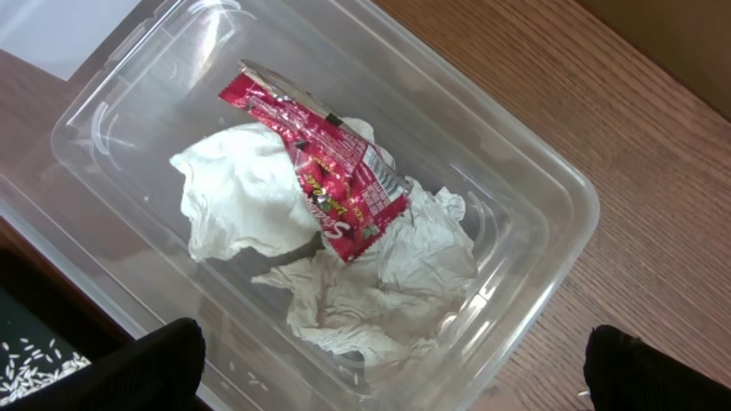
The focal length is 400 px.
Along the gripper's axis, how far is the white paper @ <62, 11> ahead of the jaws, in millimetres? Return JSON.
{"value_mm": 195}

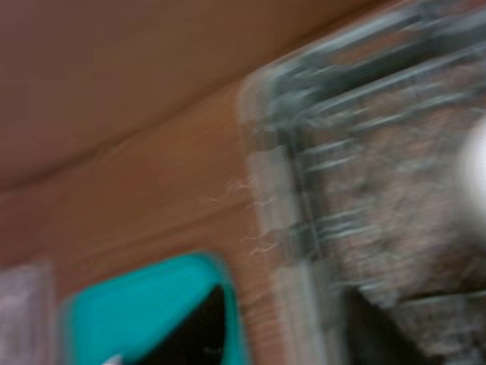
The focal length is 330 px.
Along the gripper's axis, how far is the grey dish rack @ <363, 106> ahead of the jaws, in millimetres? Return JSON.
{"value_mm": 268}

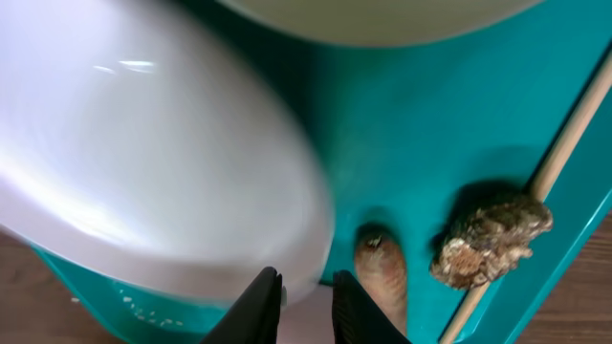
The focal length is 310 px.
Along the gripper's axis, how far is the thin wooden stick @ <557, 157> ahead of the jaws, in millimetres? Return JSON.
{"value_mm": 51}

